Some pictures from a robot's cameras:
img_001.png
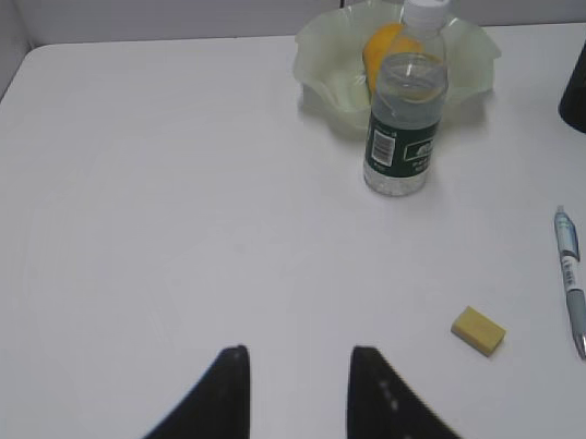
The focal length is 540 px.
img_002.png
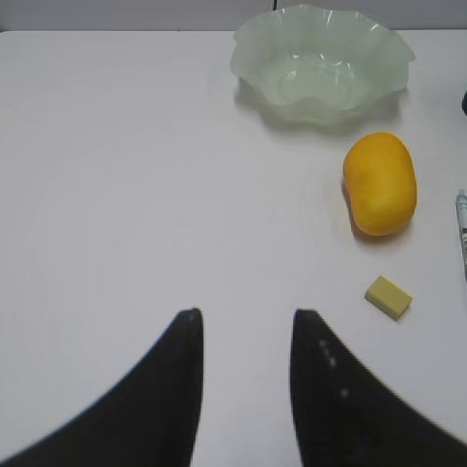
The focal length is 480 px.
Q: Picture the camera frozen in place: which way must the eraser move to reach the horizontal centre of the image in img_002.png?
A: left
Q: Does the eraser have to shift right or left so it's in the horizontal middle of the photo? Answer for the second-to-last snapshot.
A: left
